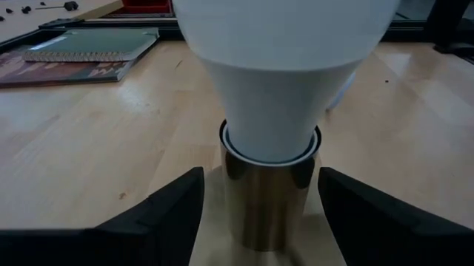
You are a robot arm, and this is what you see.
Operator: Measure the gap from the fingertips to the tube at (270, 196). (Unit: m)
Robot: I'd put it at 0.010 meters.
